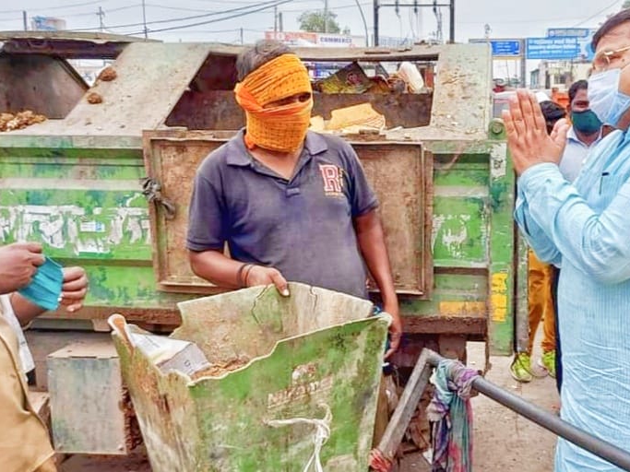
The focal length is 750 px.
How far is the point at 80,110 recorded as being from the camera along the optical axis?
3151 mm

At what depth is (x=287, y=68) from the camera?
239 centimetres

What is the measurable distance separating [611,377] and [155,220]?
1.78m

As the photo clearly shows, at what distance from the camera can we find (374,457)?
2.04 m

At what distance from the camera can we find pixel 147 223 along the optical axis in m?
2.90

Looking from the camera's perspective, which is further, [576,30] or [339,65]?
[576,30]

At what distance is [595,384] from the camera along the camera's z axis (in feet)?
5.55

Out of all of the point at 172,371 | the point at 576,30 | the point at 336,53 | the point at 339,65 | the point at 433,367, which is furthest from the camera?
the point at 576,30

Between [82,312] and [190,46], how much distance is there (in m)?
1.33

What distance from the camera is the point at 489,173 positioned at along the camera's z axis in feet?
8.75

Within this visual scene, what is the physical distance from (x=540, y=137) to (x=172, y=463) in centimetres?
116

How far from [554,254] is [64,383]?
75.6 inches

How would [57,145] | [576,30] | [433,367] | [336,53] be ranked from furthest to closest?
[576,30] → [336,53] → [57,145] → [433,367]

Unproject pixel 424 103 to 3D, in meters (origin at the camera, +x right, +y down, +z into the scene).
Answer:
(0.61, -0.74, 4.16)

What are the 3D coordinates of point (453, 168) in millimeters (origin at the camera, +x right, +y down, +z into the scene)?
(504, -247, 2713)

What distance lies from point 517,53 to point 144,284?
3189 centimetres

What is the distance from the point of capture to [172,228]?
285cm

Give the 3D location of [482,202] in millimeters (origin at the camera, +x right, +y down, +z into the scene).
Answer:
(606, -122, 2687)

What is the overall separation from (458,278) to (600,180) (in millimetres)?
1090

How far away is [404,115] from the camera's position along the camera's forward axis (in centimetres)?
419

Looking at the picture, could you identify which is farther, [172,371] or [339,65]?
[339,65]

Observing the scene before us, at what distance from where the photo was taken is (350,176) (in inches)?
98.9
